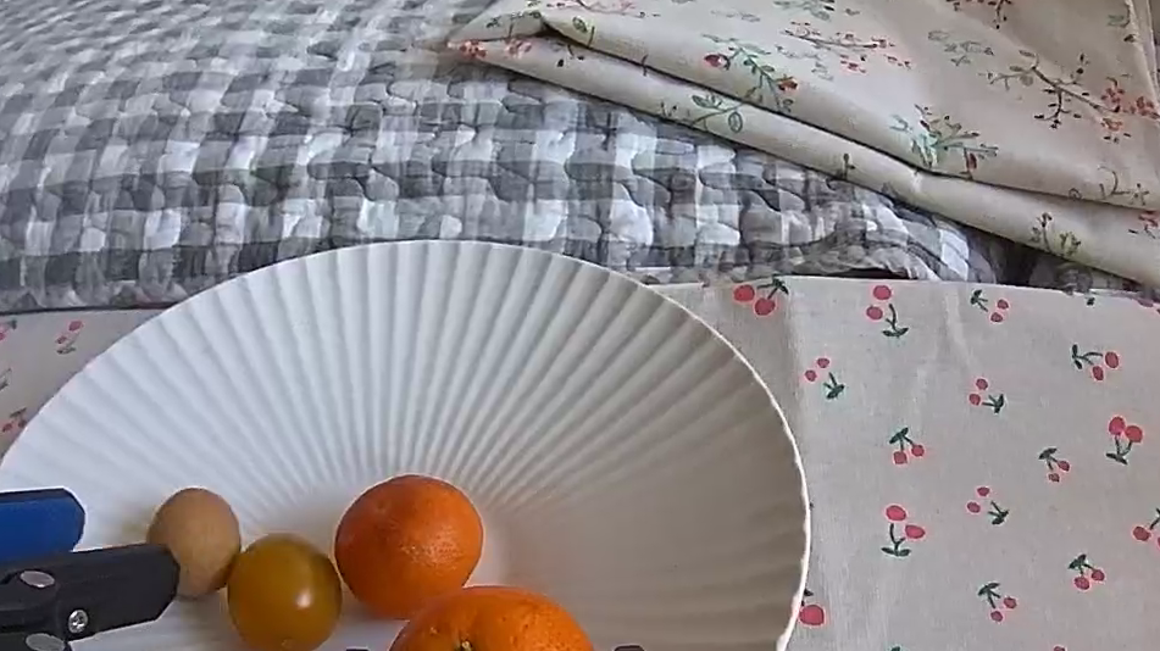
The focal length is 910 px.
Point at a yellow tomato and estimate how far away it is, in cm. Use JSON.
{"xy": [284, 593], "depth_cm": 21.3}
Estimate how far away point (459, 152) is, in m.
0.330
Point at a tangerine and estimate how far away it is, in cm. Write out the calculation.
Position in the image: (410, 543)
Endpoints: (341, 580), (474, 506)
Apparent size = √((474 - 341)² + (580 - 506)²) = 152 px
Physical size ≈ 3.7 cm
Depth = focal length × physical size / apparent size = 910 × 3.7 / 152 = 22.2 cm
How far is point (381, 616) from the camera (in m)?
0.226
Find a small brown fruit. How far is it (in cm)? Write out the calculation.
Position in the image: (195, 540)
Endpoints: (172, 495), (223, 584)
Apparent size = √((223 - 172)² + (584 - 495)²) = 103 px
Physical size ≈ 2.6 cm
Depth = focal length × physical size / apparent size = 910 × 2.6 / 103 = 23.0 cm
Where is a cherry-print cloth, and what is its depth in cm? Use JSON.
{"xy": [1103, 487], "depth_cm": 23.0}
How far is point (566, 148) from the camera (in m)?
0.327
